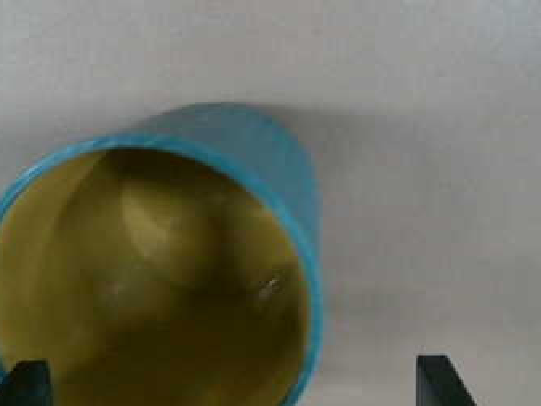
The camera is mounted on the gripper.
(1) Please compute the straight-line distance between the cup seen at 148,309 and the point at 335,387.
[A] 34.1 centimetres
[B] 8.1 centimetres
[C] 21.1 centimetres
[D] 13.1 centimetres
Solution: B
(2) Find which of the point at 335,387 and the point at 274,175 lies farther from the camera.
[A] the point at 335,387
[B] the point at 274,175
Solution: A
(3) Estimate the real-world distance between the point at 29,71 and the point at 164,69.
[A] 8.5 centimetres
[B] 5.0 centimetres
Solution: B
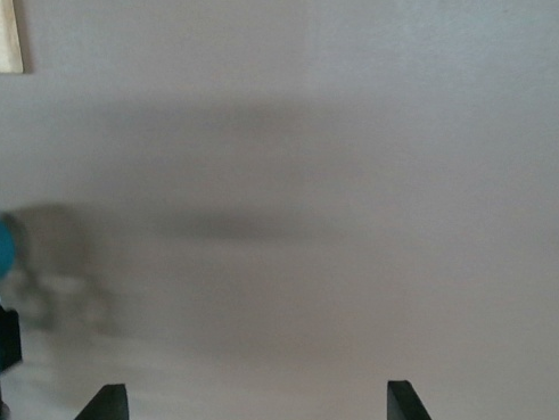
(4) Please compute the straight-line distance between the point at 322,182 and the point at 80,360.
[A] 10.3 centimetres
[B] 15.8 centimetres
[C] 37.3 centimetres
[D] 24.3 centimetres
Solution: C
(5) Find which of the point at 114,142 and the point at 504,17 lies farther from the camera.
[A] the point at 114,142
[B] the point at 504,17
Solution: A
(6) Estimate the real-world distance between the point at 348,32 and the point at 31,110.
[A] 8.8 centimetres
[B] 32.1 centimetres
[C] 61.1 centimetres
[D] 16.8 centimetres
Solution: B
